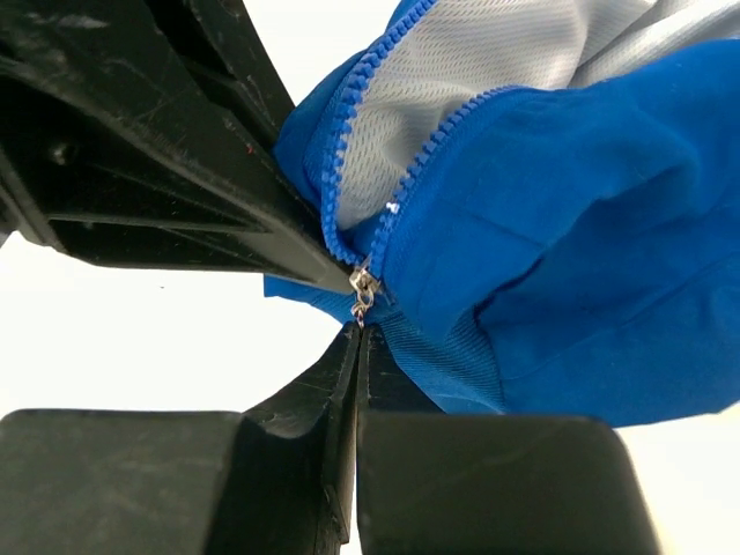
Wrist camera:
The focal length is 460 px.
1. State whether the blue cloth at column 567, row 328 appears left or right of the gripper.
right
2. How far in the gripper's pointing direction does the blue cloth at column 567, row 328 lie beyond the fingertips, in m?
0.011 m
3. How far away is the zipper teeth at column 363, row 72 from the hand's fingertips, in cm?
8.0 cm
